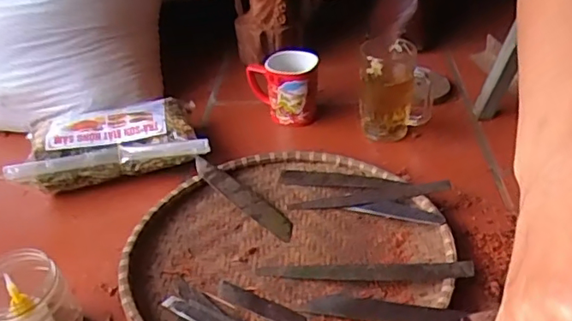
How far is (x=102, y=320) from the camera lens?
0.560 metres

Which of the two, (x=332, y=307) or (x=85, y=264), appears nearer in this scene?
(x=332, y=307)

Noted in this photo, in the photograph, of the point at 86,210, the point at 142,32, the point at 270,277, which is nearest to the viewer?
the point at 270,277

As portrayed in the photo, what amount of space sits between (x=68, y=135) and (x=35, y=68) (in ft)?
0.514

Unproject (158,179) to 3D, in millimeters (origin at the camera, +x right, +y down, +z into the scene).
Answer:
(-168, 25, 740)

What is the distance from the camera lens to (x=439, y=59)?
3.131 feet

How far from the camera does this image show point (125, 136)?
720 mm

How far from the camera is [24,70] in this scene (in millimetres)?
807

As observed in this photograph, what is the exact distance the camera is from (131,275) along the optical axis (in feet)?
1.894

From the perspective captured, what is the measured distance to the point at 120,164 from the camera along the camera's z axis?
71.7 cm

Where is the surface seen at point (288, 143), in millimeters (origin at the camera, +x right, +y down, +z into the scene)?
(3, -26, 825)

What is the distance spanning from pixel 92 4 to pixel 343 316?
22.50 inches

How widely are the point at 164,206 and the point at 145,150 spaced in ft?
0.326

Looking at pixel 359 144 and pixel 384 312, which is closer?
pixel 384 312

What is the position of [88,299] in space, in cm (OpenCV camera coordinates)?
(-20.4, 14.4, 58.4)

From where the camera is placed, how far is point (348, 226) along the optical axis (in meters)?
0.638

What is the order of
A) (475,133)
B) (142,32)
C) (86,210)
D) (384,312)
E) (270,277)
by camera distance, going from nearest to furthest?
(384,312)
(270,277)
(86,210)
(475,133)
(142,32)

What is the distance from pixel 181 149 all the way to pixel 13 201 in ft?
0.738

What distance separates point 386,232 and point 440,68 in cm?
41.9

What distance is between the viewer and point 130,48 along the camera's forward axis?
33.04 inches

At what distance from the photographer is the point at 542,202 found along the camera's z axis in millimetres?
202

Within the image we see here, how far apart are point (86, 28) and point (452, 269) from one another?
1.990 ft

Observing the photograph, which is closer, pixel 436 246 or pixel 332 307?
pixel 332 307
